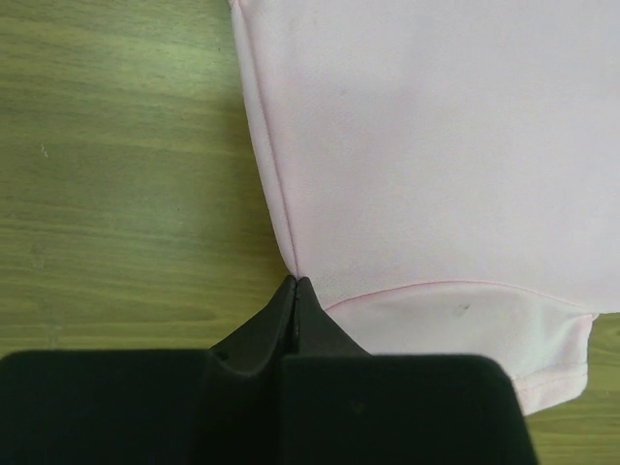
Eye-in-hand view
What's the camera's distance to the spot at pixel (302,46)?
A) 2.8 in
B) 1.3 in
C) 6.0 in
C
What's the camera's distance to the spot at pixel (239,264)?
A) 7.3 in
B) 25.8 in
C) 48.3 in
D) 13.7 in
A
What's the camera's distance to the spot at pixel (150,173)?
A) 3.8 in
B) 11.2 in
C) 6.6 in
C
